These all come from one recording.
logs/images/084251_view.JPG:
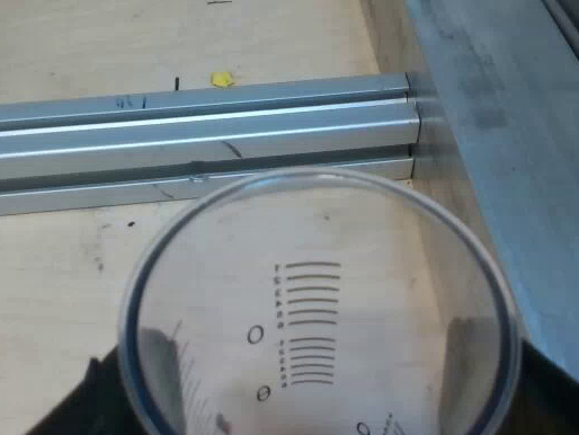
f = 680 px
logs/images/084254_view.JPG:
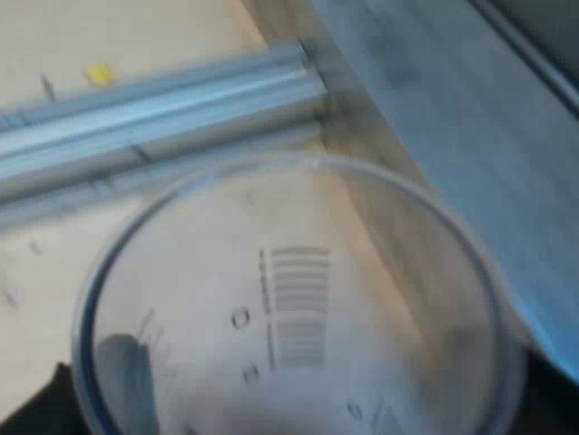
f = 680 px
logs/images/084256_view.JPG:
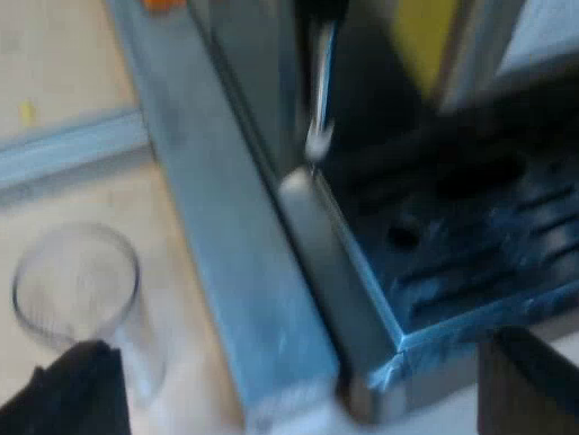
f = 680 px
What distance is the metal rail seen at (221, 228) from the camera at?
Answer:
0.372 meters
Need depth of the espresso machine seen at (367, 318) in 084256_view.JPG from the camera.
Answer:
0.343 meters
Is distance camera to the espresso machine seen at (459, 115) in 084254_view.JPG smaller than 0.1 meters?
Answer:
no
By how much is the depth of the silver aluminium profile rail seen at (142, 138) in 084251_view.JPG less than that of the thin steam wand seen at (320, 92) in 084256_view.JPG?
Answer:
0.077 meters
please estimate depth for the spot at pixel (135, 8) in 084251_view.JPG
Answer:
0.358 meters
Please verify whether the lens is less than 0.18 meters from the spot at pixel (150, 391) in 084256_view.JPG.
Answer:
no
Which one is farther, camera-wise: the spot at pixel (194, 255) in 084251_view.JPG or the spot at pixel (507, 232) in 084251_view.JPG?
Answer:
the spot at pixel (507, 232) in 084251_view.JPG
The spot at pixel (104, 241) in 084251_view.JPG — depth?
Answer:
0.252 meters
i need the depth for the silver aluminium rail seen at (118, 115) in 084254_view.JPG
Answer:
0.238 meters
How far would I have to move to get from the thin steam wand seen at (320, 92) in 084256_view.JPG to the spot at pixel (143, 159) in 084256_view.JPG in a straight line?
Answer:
0.161 meters
